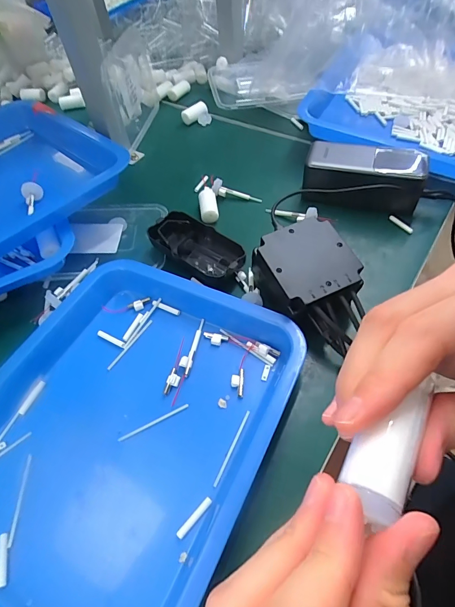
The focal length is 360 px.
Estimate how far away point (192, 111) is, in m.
0.561
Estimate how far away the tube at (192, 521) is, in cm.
24.9
